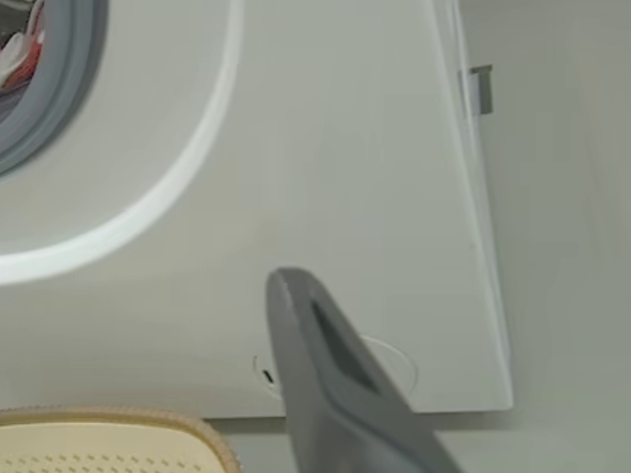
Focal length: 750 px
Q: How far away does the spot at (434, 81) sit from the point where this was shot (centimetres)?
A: Around 34.7 centimetres.
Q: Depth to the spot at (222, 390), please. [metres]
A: Around 0.543 metres.
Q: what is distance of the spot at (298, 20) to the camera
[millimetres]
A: Around 323 millimetres.
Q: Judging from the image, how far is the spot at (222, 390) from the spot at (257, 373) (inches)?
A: Around 1.7 inches.
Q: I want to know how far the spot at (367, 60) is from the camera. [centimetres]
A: Around 33.8 centimetres.
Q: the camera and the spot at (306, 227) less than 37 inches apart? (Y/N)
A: Y.
